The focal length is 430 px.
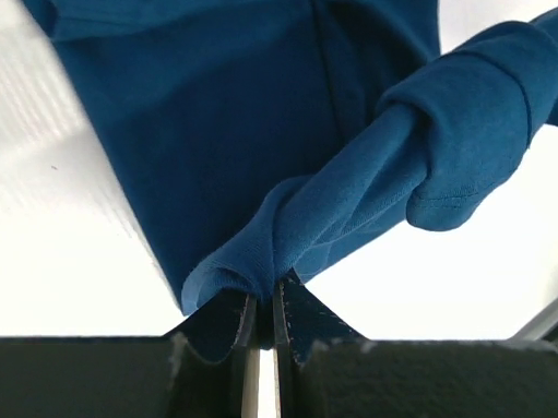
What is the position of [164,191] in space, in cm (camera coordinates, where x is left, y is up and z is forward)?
(5.5, 0.8, 20.6)

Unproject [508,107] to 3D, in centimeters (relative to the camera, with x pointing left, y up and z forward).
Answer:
(-8.1, 3.6, 15.3)

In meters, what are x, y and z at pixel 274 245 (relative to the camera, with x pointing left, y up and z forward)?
(0.001, -0.011, 0.127)

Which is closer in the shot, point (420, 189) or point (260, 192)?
point (420, 189)

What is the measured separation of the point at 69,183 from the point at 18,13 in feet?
0.233

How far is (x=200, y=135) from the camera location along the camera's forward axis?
20.5cm

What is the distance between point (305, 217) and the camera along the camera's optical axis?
0.433 ft

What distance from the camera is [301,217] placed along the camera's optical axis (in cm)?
13.2

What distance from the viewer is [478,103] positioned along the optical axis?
15.1 centimetres

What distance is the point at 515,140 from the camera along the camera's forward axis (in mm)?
161

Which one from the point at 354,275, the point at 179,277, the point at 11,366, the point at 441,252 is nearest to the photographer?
the point at 11,366

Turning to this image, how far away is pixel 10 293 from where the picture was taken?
0.197 meters

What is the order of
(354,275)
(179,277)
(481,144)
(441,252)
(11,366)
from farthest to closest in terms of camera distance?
(441,252), (354,275), (179,277), (481,144), (11,366)

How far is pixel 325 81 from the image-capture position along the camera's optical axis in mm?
230

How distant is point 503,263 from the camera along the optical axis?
410mm

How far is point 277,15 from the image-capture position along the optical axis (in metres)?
0.205

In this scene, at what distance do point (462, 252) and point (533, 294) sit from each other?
0.544ft

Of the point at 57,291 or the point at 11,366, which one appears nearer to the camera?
the point at 11,366

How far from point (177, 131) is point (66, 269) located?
0.284ft

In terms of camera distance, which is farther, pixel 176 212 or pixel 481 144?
pixel 176 212

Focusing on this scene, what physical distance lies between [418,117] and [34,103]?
6.06 inches

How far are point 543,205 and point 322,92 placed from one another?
0.296 metres

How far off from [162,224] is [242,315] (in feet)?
0.438
